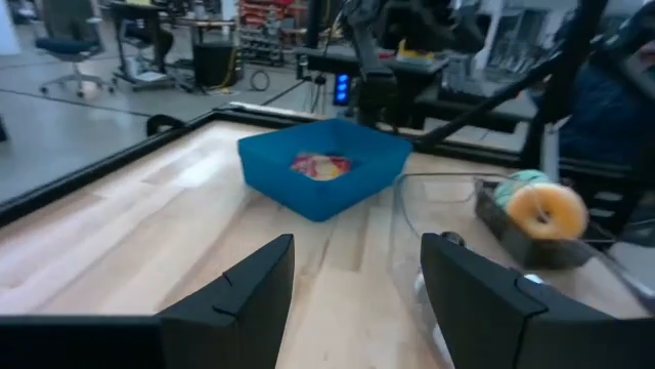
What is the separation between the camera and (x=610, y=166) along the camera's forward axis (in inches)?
28.48

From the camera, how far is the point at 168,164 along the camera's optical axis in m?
0.560

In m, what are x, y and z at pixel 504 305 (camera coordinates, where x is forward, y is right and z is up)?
(0.065, 0.034, -0.023)

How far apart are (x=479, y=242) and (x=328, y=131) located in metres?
0.340

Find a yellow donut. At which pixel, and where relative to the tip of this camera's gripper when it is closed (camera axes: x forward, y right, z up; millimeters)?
(544, 209), offset (281, 244, -7)

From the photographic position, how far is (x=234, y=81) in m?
4.640

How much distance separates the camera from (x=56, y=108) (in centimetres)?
320.7

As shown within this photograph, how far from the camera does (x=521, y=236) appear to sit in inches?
16.00

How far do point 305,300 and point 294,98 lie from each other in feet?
13.711

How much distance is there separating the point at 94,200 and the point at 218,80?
14.456 ft

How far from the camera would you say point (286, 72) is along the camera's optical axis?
5.508m

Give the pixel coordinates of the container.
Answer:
(322, 178)

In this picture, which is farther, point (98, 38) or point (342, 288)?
point (98, 38)

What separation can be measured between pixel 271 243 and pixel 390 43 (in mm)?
467

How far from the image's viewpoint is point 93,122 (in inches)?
118.26

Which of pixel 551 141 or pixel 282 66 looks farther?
pixel 282 66

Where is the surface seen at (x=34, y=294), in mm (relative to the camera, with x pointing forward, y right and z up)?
(301, -271, -98)

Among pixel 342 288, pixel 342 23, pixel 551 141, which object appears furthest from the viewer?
pixel 342 23

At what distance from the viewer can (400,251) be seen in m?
0.416
